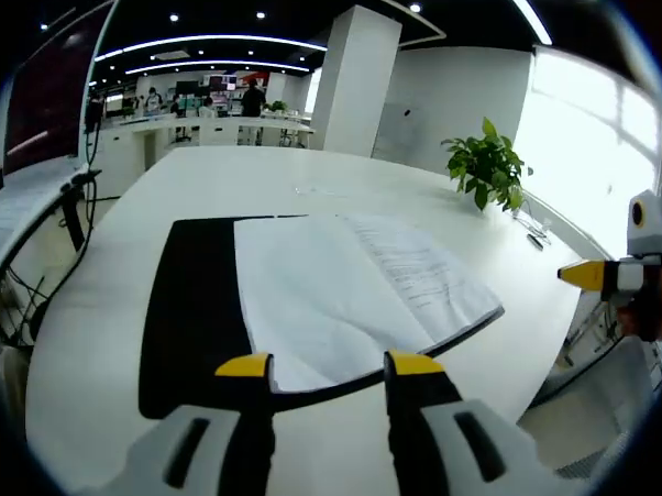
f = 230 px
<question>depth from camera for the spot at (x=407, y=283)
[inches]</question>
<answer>~12 inches</answer>
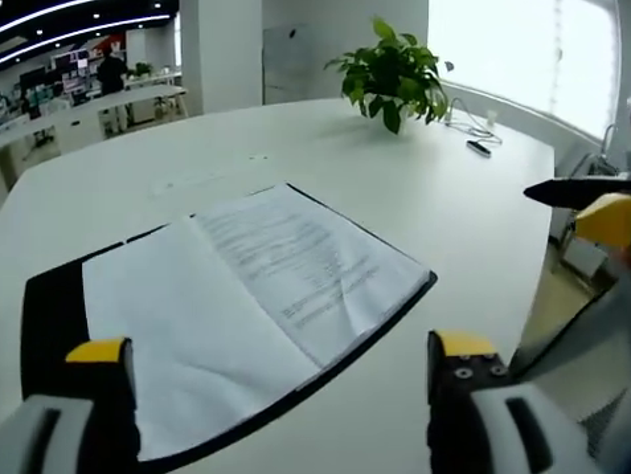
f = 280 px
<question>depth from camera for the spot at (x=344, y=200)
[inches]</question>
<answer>~19 inches</answer>
